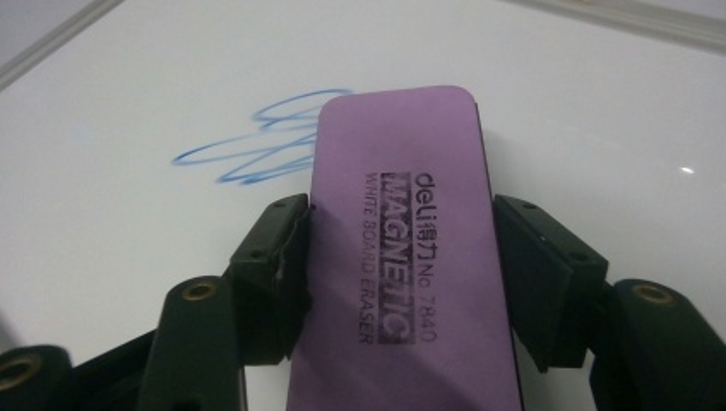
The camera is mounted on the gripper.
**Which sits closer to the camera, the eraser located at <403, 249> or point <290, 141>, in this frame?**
eraser located at <403, 249>

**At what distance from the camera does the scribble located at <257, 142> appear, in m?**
0.158

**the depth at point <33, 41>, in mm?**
235

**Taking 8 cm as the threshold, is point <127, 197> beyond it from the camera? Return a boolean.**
True

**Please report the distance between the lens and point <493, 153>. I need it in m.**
0.137

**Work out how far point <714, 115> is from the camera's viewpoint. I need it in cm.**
13.0

